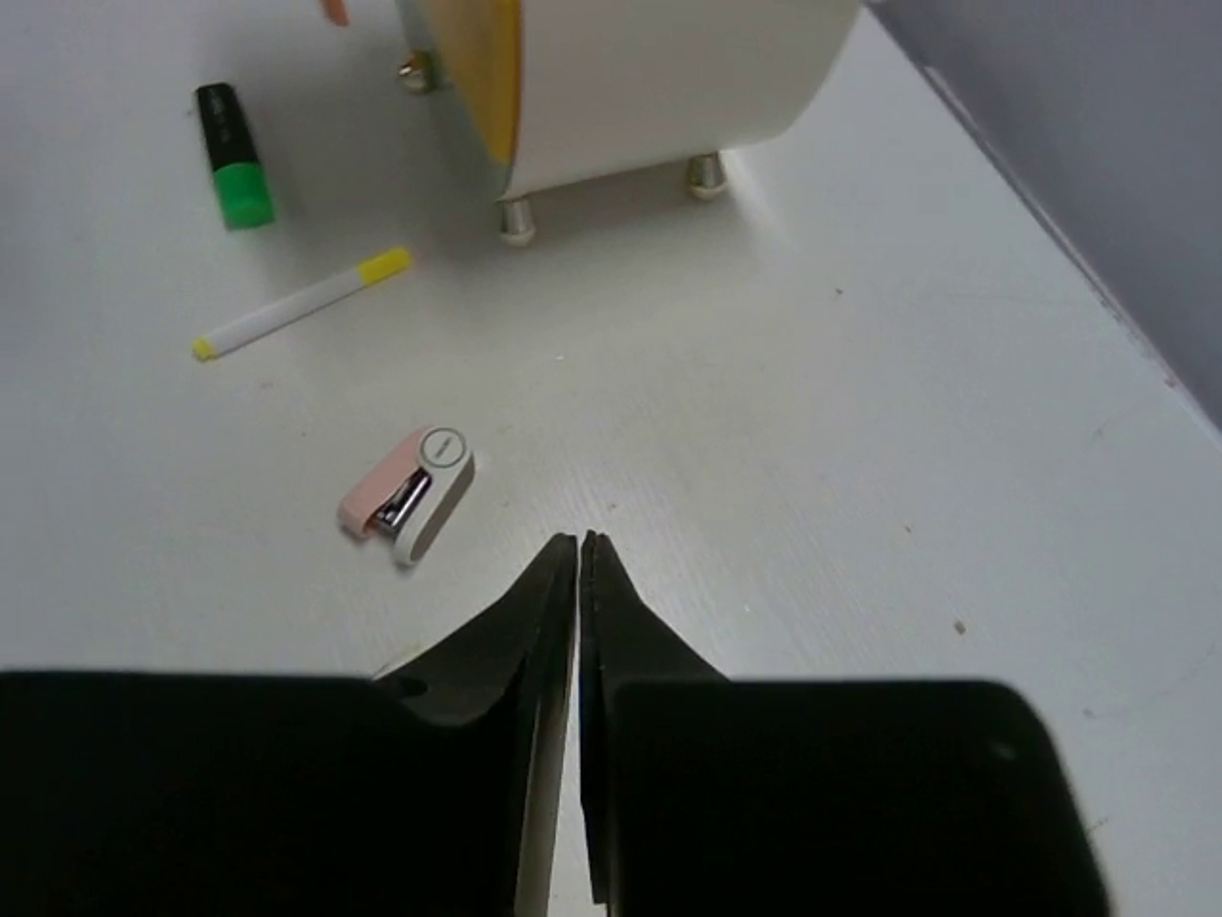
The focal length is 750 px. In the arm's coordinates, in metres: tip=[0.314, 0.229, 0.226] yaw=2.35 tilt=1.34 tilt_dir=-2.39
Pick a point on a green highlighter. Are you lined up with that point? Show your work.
Green highlighter: at (243, 195)
Going straight down, the gripper lands at: (532, 709)
Gap right in the image: about -0.178 m
Gap up in the image: about 0.265 m
Image right, in the arm's axes = (cos(yaw), sin(yaw)) = (cos(2.35), sin(2.35)) = (-0.703, 0.711)
Image up, in the arm's axes = (-sin(yaw), cos(yaw)) = (-0.711, -0.703)
Move = gap right * image right + gap up * image up = -0.178 * (-0.703, 0.711) + 0.265 * (-0.711, -0.703) = (-0.063, -0.313) m
New position = tip + move = (0.314, 0.229) + (-0.063, -0.313) = (0.251, -0.084) m
Distance to move = sqrt((-0.063)^2 + (-0.313)^2) = 0.319 m
Lined up (within 0.02 m)? 0.319 >= 0.02, so no
